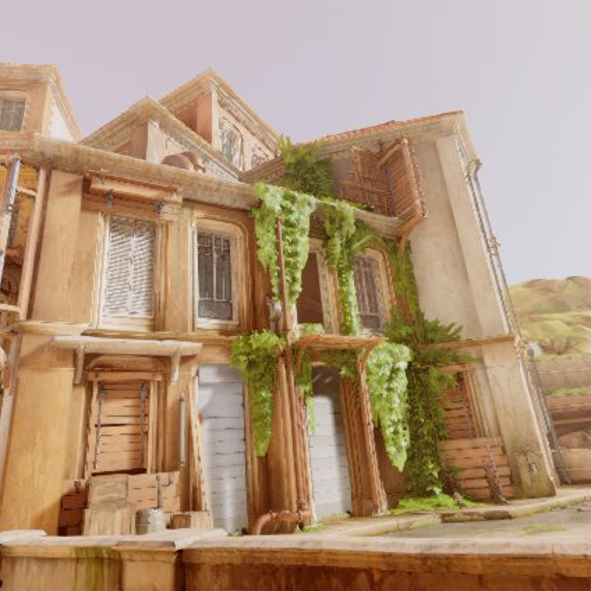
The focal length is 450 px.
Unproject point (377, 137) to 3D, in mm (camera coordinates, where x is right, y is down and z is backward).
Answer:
(3119, -6081, -16969)

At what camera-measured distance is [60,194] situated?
1046 cm

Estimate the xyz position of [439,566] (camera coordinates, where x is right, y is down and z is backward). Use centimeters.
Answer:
(74, 139, -233)

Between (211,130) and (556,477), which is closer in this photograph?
(556,477)

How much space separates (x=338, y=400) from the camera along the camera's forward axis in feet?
41.7

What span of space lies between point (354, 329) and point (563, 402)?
9.92 m

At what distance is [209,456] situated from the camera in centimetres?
1049

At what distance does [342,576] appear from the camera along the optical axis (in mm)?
2587

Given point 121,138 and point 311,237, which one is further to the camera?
point 121,138

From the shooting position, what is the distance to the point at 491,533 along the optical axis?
8906 mm

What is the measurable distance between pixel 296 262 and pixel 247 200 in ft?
7.71

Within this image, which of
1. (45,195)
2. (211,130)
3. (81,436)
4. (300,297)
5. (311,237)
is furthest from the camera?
(300,297)

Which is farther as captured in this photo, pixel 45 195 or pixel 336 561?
pixel 45 195

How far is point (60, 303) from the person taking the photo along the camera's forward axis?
9652 mm

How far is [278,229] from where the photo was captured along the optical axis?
12.8m

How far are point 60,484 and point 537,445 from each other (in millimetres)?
12053

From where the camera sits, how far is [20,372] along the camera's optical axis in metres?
8.76

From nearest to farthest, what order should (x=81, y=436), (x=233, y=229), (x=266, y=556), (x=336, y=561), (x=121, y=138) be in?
(x=336, y=561) → (x=266, y=556) → (x=81, y=436) → (x=233, y=229) → (x=121, y=138)

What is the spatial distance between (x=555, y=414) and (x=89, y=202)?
694 inches

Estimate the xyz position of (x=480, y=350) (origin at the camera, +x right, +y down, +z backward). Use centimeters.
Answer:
(574, 169, -1392)

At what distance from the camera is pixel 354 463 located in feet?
39.8

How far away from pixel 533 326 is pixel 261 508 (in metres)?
23.3

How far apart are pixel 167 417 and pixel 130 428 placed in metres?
0.81
